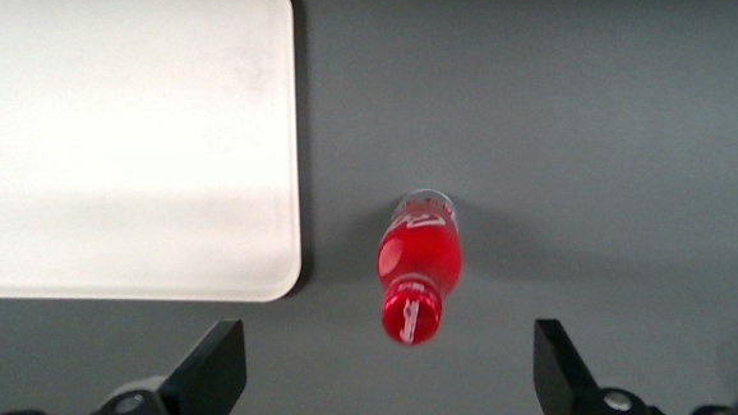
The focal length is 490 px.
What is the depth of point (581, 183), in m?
0.40
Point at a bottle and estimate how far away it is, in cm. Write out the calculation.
Pixel: (418, 252)
Endpoints: (377, 266), (460, 266)
Size in pixels = 460 - 377 = 83 px
Physical size ≈ 4.7 cm
Depth = focal length * physical size / size in pixels = 490 * 4.7 / 83 = 27.7 cm
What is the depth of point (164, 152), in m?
0.40
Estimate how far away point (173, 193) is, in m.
0.41
